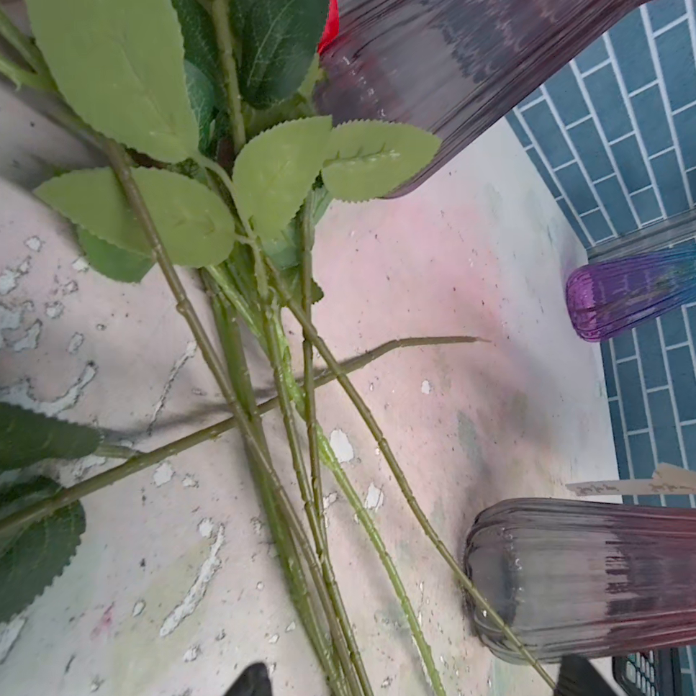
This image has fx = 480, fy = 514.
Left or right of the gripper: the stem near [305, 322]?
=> left
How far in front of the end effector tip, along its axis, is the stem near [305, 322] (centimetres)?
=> 13.6 centimetres
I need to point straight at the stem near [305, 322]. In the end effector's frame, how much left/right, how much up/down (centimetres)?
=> left by 4.4 centimetres, then up by 2.3 centimetres
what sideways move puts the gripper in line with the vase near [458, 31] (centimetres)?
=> right by 2.5 centimetres
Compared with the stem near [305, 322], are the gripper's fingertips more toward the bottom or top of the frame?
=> bottom
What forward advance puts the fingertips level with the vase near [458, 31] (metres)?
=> 0.227 metres
